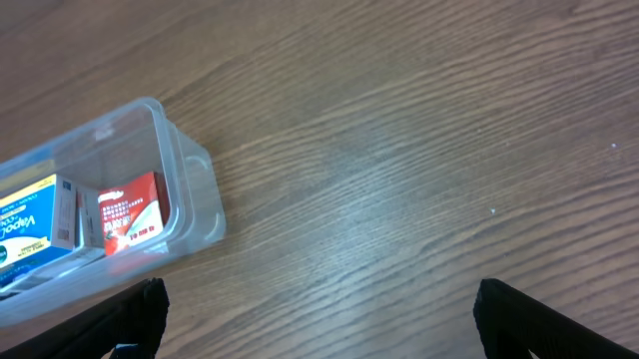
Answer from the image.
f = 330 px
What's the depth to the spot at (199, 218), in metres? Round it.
0.29
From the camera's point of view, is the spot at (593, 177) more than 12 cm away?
yep
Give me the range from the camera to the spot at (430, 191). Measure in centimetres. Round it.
30
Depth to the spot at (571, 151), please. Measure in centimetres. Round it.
28
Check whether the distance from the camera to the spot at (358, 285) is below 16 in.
yep
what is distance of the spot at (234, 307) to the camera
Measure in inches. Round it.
12
